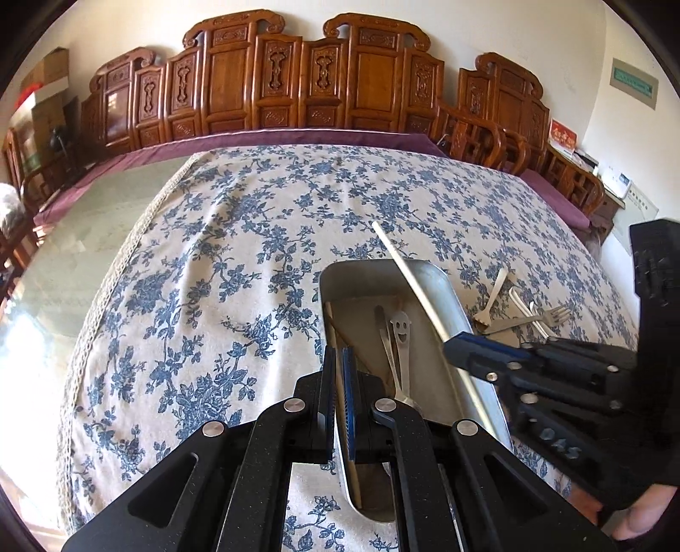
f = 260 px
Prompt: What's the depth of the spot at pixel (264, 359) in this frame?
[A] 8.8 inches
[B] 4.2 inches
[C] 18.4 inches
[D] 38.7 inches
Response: A

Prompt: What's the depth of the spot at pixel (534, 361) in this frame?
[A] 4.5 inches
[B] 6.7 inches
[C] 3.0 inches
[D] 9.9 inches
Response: A

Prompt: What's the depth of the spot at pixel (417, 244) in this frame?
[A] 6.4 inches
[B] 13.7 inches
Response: B

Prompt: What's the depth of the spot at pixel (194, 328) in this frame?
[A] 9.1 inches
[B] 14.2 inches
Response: A

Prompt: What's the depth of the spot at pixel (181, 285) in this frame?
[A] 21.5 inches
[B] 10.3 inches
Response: B

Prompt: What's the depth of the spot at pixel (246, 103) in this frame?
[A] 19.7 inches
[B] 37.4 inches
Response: B

